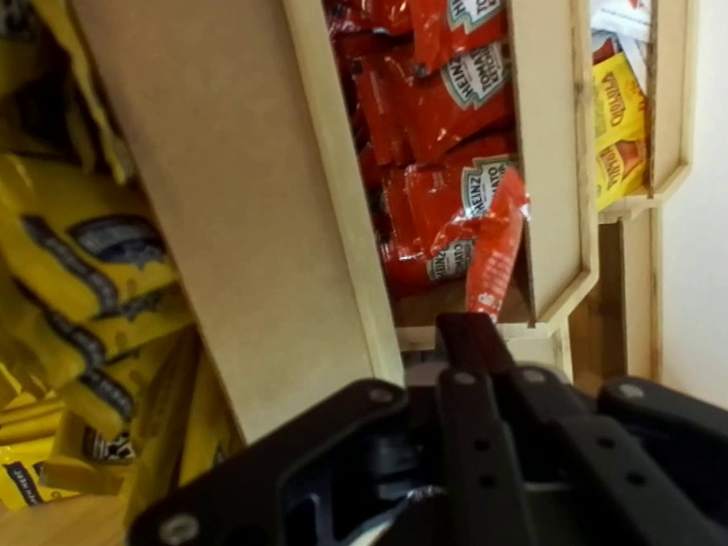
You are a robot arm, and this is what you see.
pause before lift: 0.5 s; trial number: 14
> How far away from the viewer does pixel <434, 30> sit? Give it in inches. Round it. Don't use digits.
Seven inches.
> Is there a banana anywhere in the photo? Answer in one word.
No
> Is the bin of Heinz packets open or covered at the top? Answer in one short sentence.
The bin is open at the top.
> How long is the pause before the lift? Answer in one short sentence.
The pause before the lift is 0.5 s.
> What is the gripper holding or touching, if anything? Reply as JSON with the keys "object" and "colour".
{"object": "packet", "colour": "red"}
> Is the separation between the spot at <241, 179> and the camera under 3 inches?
No.
